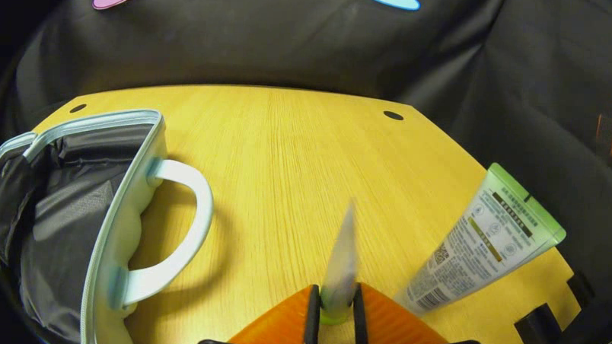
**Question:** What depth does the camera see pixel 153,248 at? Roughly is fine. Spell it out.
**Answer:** Eighteen centimetres.

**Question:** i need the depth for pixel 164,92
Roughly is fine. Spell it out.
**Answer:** Forty-nine centimetres.

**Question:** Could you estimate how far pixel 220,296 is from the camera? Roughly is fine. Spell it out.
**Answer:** Sixteen centimetres.

